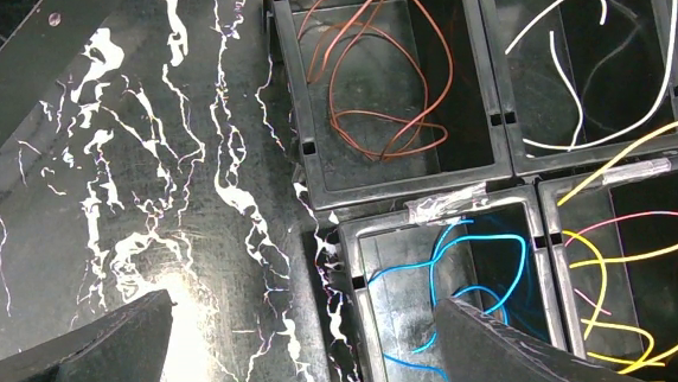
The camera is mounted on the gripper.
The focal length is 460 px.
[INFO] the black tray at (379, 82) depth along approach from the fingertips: 22.9cm
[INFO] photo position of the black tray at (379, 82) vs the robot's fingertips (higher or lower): higher
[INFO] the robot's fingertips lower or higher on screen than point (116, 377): higher
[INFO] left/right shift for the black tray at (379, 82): right: 5.0cm
